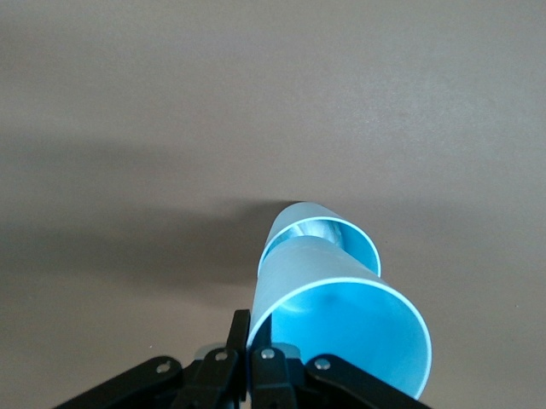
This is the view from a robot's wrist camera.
deeper of the light-blue plastic tumbler located at <341, 333> and point <57, 119>:
point <57, 119>
depth to point <394, 310>:
16.0 cm
point <22, 131>–the light-blue plastic tumbler located at <341, 333> distance:
27.5 cm
depth to point <414, 111>:
26.8 cm
